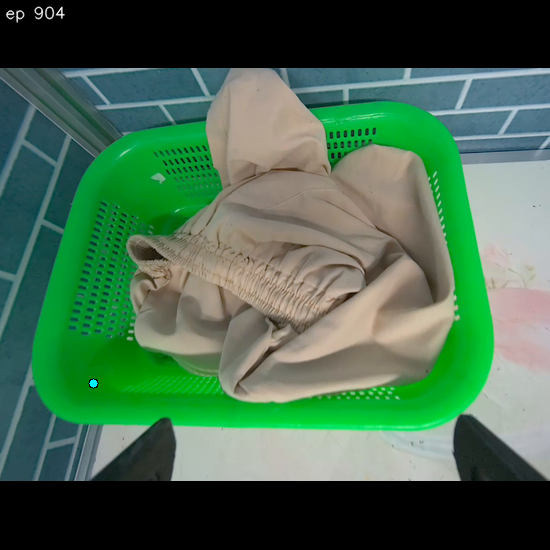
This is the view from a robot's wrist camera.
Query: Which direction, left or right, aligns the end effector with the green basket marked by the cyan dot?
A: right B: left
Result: B
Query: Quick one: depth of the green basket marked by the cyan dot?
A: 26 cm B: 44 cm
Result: A
